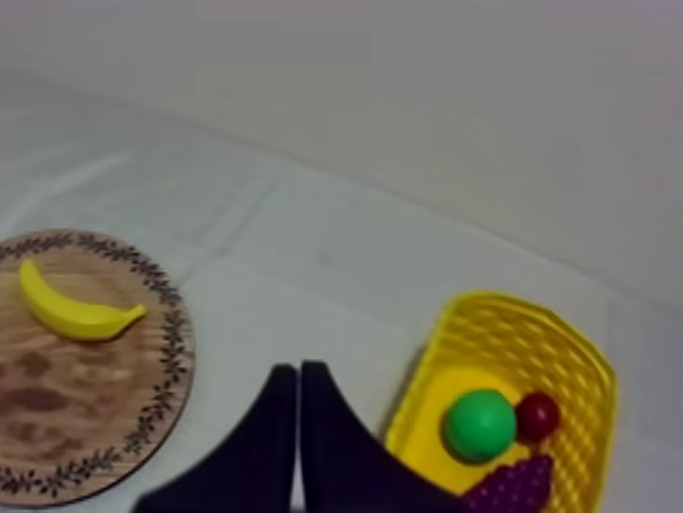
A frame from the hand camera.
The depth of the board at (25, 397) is 16 in.
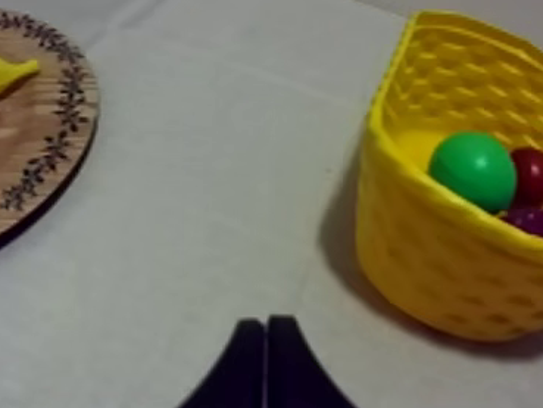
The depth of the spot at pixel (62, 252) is 12 in.
